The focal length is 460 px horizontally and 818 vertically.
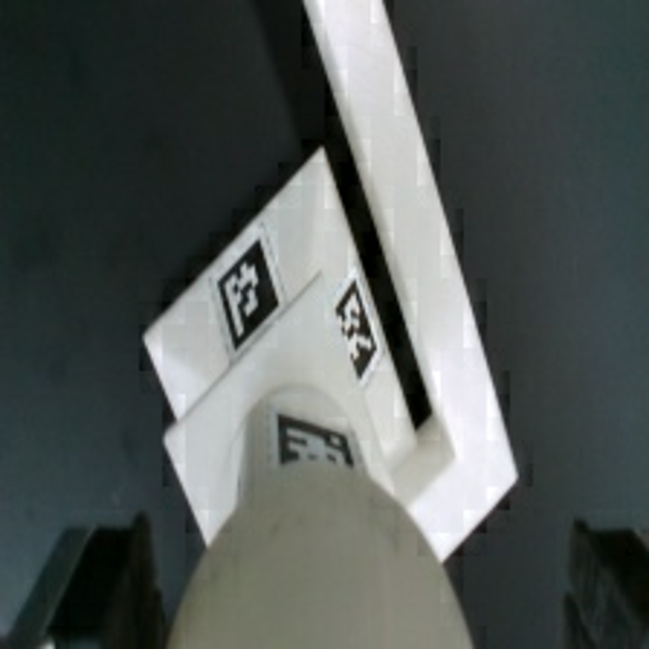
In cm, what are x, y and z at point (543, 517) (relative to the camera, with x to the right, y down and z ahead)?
(10.6, 5.5, 22.7)

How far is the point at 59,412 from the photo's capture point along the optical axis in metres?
0.19

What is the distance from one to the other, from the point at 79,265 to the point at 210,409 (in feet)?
0.29

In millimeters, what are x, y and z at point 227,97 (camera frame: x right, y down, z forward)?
(-41, -51, 186)

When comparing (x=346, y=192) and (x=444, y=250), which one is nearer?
(x=444, y=250)

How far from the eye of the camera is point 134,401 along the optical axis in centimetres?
19.7

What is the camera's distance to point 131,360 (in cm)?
19.5

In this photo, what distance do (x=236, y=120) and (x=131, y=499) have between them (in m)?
0.10

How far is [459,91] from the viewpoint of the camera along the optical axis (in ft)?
0.65

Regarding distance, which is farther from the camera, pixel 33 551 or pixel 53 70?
pixel 33 551

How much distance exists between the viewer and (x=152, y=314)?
193mm

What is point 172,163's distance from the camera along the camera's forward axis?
7.37 inches

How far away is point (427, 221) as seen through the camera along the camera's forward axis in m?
0.17

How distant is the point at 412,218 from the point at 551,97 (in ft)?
0.27

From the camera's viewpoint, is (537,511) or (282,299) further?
(537,511)

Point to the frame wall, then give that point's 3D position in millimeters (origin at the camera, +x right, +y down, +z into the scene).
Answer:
(407, 175), at (28, -30, 167)

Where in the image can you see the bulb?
(314, 566)

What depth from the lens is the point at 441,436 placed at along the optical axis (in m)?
0.19

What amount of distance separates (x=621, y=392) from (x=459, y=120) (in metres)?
0.11
